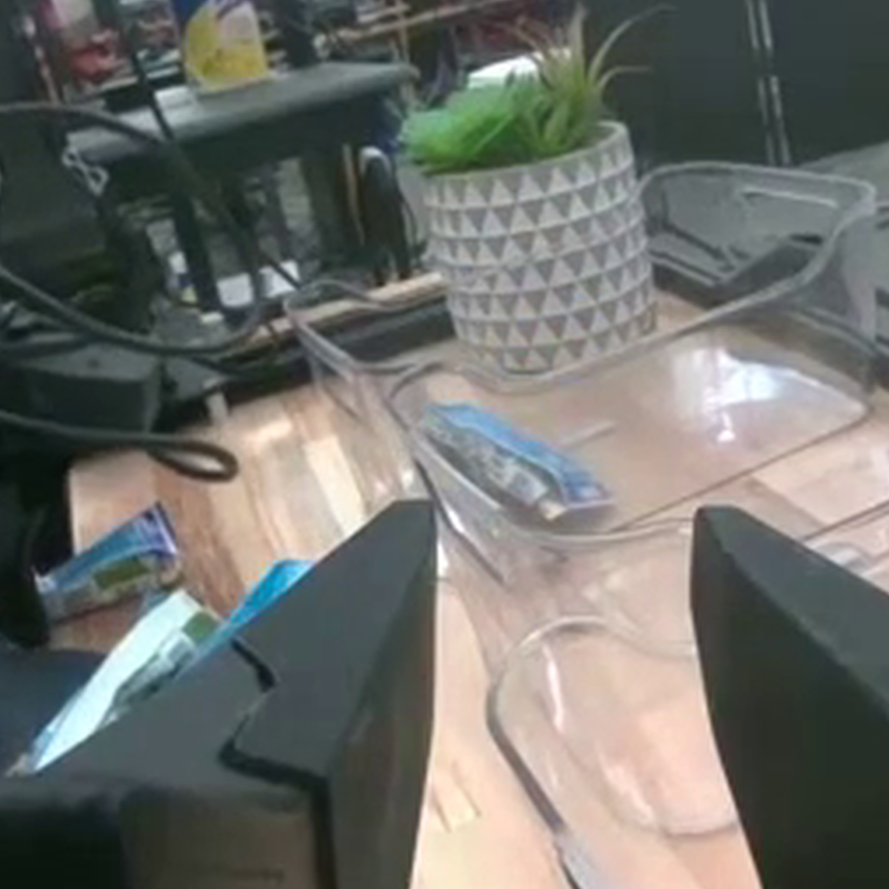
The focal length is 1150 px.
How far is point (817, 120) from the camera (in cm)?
444.5
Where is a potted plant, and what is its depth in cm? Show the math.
Pixel: (537, 239)
Edge pixels: (426, 203), (639, 186)
Span in the image = √((639 - 426)² + (203 - 186)²) = 214 px
Actual span ≈ 12.9 cm
Depth = focal length · actual span / span in the image = 1150 · 12.9 / 214 = 69.3 cm
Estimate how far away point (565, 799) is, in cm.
34.7
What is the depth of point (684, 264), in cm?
76.0
